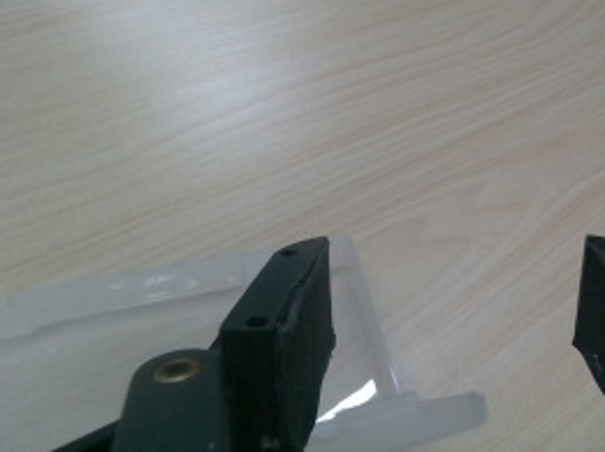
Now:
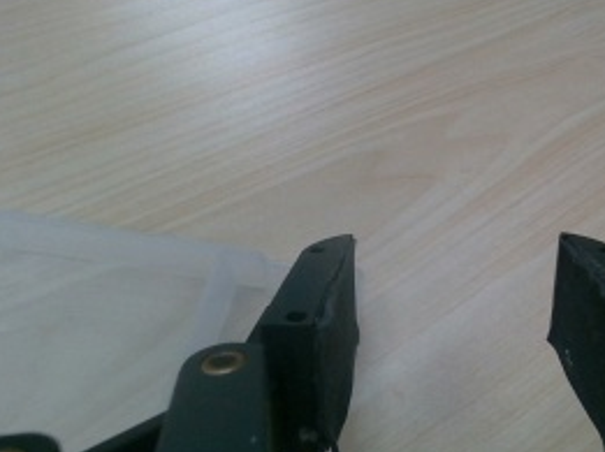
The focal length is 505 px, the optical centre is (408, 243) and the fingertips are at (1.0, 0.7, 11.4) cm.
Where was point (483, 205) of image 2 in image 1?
[512, 263]
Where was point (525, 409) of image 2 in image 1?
[561, 433]
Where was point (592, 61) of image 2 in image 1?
[590, 135]
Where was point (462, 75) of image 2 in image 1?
[484, 149]
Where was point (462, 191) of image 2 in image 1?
[494, 251]
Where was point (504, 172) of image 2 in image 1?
[527, 234]
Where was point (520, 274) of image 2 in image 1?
[549, 321]
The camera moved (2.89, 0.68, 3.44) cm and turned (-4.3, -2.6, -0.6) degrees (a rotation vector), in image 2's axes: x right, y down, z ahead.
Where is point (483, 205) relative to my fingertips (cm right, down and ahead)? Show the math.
Match in image 1: (512, 263)
Lens distortion: small
Without the rotation = (512, 263) rotated by (4.3, 2.6, 0.6) degrees = (536, 226)
Parallax in x = 536 − 483 = 53 px
Pixels from centre = 536 − 408 = 128 px
Depth = (focal length × move right − pixels from centre × move ahead) / parallax = (505 × 2.89 − 128 × 3.44) / 53 = (1459.45 − 440.32) / 53 = 1019.13 / 53 = 19.2 cm
Right of the camera = (x − centre x) × depth / focal length = (483 − 408) × 19.2 / 505 = 2.9 cm
Down from the camera = (y − centre y) × depth / focal length = (205 − 243) × 19.2 / 505 = -1.4 cm
Offset = (right, down, depth) − fingertips = (2.9, -1.4, 19.2) − (1.0, 0.7, 11.4) = (1.9, -2.1, 7.8) cm
Would the fingertips close on that exact spot? no
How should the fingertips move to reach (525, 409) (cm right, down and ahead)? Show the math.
Match in image 1: (561, 433)
Lens distortion: small
Without the rotation = (561, 433) rotated by (4.3, 2.6, 0.6) degrees = (580, 395)
Parallax in x = 580 − 525 = 55 px
Pixels from centre = 580 − 408 = 172 px
Depth = (focal length × move right − pixels from centre × move ahead) / parallax = (505 × 2.89 − 172 × 3.44) / 55 = (1459.45 − 591.68) / 55 = 867.77 / 55 = 15.8 cm
Right of the camera = (x − centre x) × depth / focal length = (525 − 408) × 15.8 / 505 = 3.7 cm
Down from the camera = (y − centre y) × depth / focal length = (409 − 243) × 15.8 / 505 = 5.2 cm
Offset = (right, down, depth) − fingertips = (3.7, 5.2, 15.8) − (1.0, 0.7, 11.4) = (2.7, 4.5, 4.4) cm
Would the fingertips close on that exact spot? no
